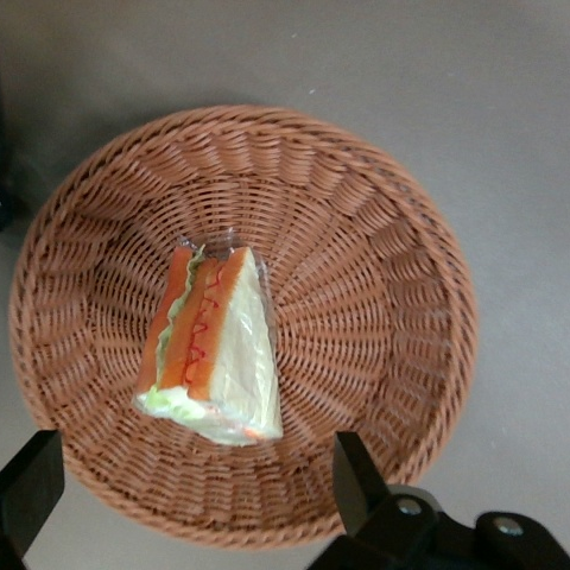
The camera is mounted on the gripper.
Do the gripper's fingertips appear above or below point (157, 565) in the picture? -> above
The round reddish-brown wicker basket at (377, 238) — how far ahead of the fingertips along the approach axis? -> 14.8 cm
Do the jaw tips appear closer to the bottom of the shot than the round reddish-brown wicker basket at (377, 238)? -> yes
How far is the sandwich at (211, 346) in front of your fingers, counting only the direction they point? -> 6.7 cm
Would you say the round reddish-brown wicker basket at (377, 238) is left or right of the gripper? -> right
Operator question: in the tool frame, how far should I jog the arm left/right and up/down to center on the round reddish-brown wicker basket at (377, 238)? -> right 10.5 cm, up 6.3 cm
